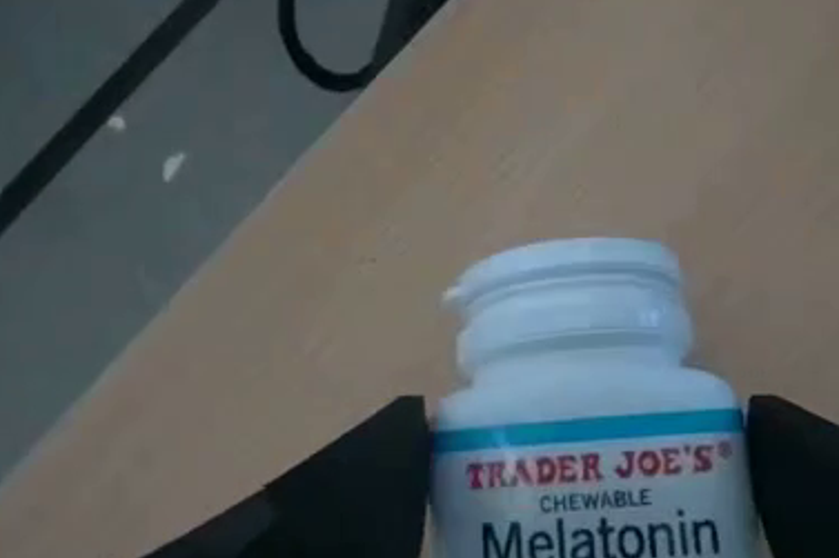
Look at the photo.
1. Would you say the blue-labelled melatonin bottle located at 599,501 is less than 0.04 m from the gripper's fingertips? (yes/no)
yes
